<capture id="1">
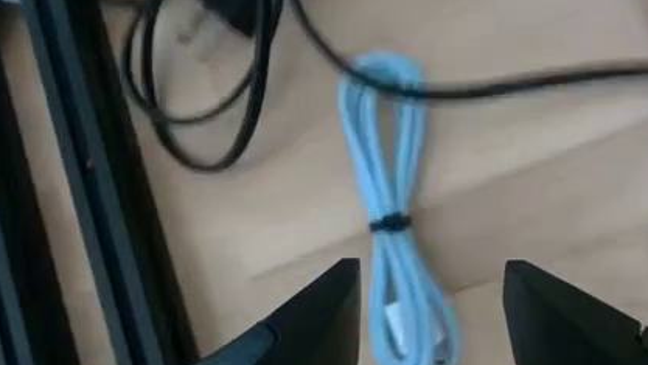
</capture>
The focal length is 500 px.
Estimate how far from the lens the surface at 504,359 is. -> around 15.2 centimetres
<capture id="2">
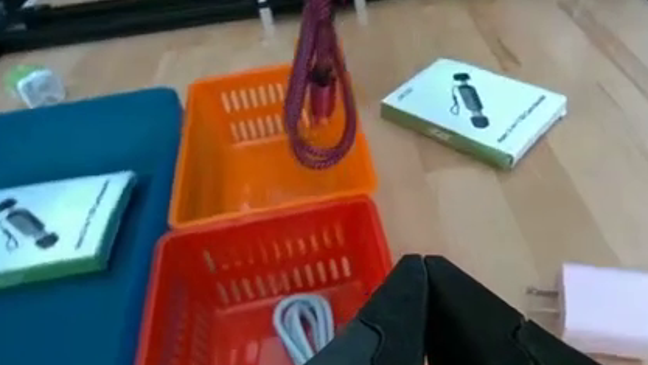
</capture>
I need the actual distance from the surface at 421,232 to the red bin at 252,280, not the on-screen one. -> around 10.6 centimetres
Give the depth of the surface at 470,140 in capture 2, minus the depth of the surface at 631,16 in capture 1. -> 20.2 centimetres
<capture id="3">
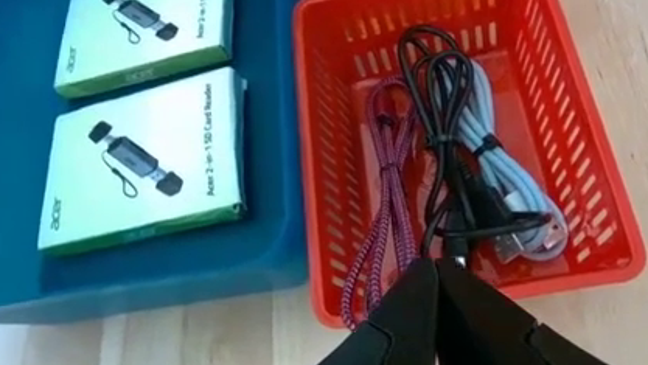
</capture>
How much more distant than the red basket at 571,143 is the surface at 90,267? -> around 8.5 centimetres
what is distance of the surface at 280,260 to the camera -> around 18.2 centimetres
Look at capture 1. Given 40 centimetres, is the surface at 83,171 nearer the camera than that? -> yes
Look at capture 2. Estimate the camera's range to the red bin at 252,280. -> around 28.3 centimetres
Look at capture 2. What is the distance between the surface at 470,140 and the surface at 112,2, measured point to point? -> around 49.1 centimetres
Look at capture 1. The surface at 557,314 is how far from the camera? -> around 7.5 centimetres
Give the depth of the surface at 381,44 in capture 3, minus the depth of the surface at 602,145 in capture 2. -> -8.7 centimetres
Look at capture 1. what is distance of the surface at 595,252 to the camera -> around 14.6 centimetres
